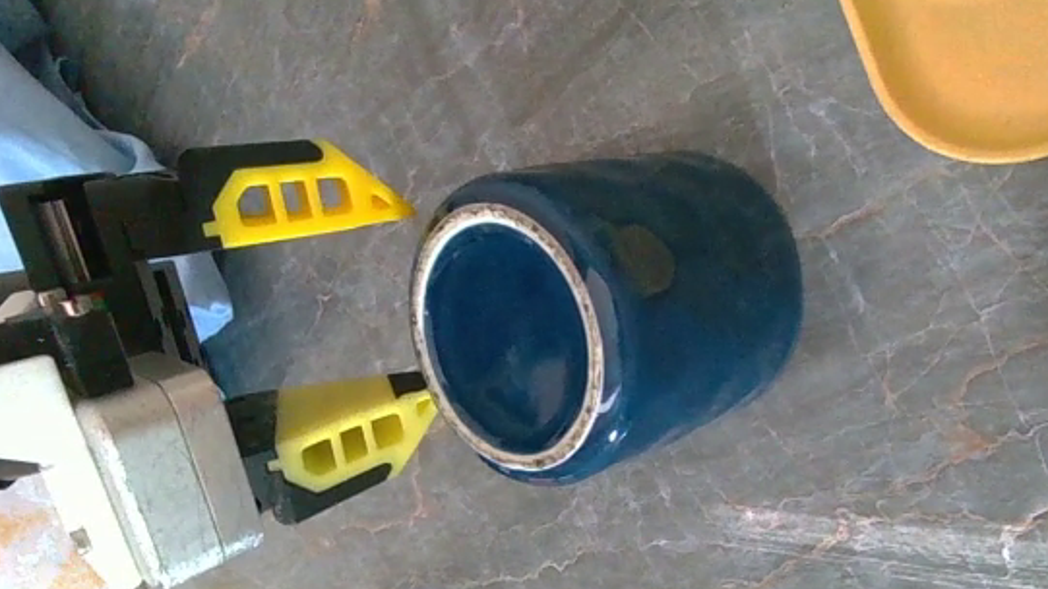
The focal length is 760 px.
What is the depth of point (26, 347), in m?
0.187
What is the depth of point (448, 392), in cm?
21.5
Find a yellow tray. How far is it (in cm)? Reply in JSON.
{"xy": [1004, 55], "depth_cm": 17.8}
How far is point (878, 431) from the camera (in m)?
0.227
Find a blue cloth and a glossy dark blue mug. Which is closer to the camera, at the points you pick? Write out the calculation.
Blue cloth: at (35, 130), depth ~ 41.7 cm
Glossy dark blue mug: at (603, 305), depth ~ 17.3 cm
Comparison: 17.3 < 41.7
Closer to the camera: glossy dark blue mug
